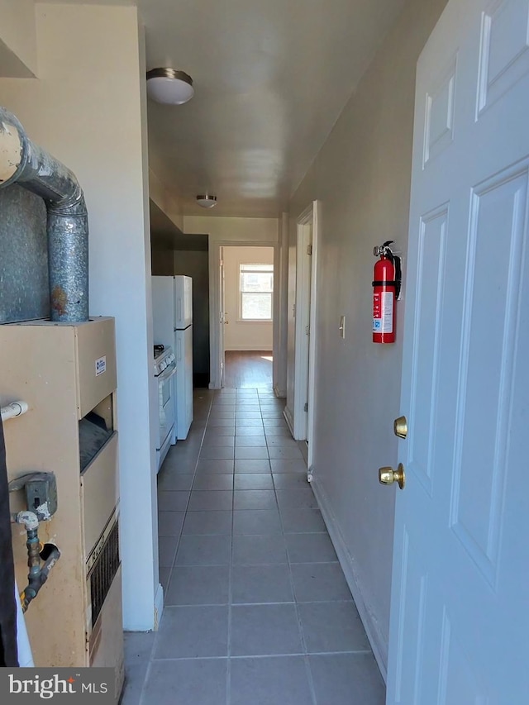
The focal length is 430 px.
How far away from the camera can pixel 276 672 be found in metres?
1.63

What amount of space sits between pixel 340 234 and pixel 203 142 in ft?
4.04

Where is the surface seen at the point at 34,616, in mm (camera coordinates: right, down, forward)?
(-626, 719, 1170)

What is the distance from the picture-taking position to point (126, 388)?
5.56ft

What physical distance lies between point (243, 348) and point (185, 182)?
642cm

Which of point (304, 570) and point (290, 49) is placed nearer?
point (290, 49)

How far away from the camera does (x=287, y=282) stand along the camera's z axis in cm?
505

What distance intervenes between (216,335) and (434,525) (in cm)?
542

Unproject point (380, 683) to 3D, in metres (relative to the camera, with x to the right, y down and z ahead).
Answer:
(0.43, 1.21, 1.58)

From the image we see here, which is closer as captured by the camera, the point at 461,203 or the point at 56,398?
the point at 461,203

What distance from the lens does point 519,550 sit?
596 millimetres

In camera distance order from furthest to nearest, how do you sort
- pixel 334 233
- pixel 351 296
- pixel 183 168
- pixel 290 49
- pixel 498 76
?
pixel 183 168 → pixel 334 233 → pixel 351 296 → pixel 290 49 → pixel 498 76

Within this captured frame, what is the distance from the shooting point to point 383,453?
1688 mm

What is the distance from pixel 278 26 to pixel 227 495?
2.69 meters

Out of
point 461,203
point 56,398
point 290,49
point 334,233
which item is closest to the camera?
point 461,203

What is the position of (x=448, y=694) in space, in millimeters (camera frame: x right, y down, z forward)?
(357, 664, 835)

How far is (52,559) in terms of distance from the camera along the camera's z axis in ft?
3.63

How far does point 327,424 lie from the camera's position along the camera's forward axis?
2.80m

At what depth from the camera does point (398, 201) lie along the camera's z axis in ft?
5.01

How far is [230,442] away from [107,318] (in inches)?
114

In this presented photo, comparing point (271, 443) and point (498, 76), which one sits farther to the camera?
point (271, 443)

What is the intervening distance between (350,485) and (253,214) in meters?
4.35

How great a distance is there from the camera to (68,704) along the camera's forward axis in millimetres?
1136
